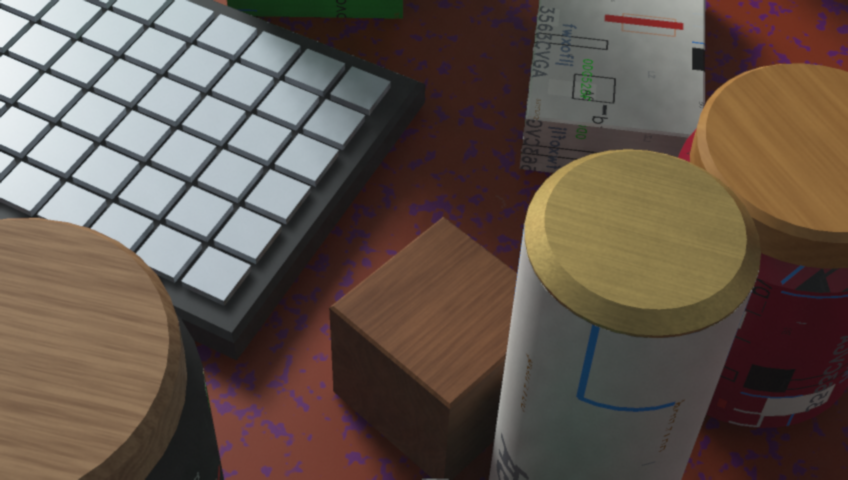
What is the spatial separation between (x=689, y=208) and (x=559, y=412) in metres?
0.058

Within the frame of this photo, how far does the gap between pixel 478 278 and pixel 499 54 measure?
15.2 cm

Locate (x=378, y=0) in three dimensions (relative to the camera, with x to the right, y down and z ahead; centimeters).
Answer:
(-1.8, -9.3, 52.4)

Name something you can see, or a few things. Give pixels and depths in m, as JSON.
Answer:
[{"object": "block", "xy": [428, 348], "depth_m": 0.380}]

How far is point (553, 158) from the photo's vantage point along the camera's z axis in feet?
1.569

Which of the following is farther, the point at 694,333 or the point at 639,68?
the point at 639,68

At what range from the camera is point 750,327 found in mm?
378

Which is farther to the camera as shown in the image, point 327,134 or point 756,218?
point 327,134

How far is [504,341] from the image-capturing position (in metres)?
0.382

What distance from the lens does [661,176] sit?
1.011 feet

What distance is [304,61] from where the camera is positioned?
19.40 inches

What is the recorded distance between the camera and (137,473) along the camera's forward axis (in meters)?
0.252

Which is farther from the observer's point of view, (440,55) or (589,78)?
(440,55)

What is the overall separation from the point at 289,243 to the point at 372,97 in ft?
0.229

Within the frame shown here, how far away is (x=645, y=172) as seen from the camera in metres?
0.309

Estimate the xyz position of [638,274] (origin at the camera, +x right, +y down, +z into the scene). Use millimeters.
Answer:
(46, 7, 291)

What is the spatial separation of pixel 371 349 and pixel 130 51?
17.5cm

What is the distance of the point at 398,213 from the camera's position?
47.2 centimetres
